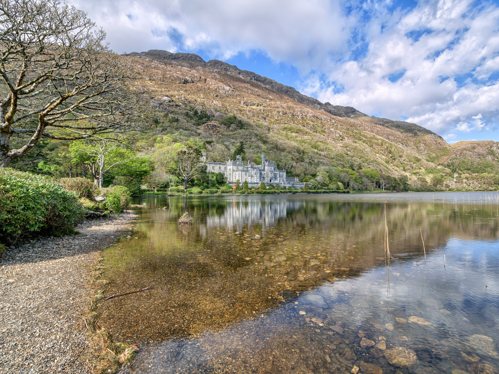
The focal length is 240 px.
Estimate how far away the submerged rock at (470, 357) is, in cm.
368.8
